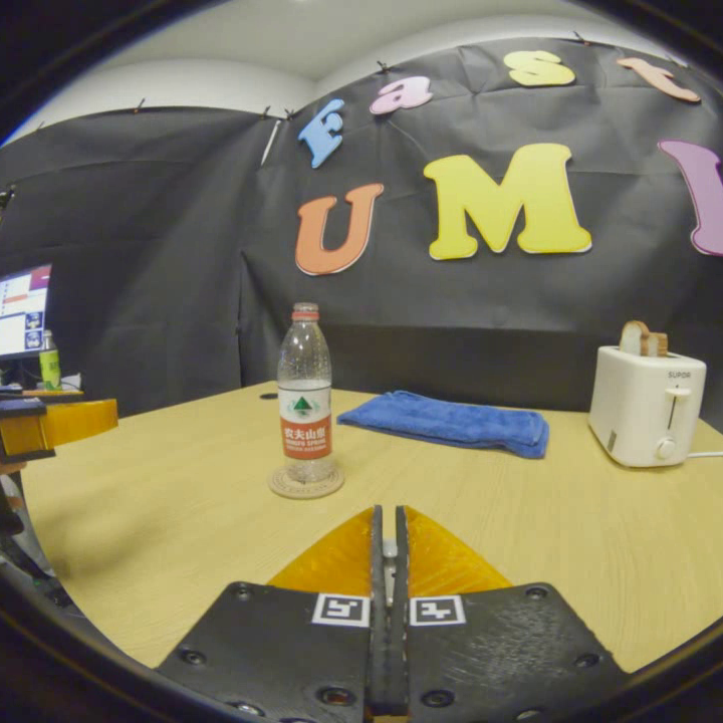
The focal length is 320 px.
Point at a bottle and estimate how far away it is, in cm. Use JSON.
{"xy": [304, 375], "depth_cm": 32.5}
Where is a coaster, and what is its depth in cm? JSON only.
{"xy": [299, 490], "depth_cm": 31.9}
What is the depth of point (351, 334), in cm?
78.5
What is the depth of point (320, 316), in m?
0.83
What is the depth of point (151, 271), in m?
0.74
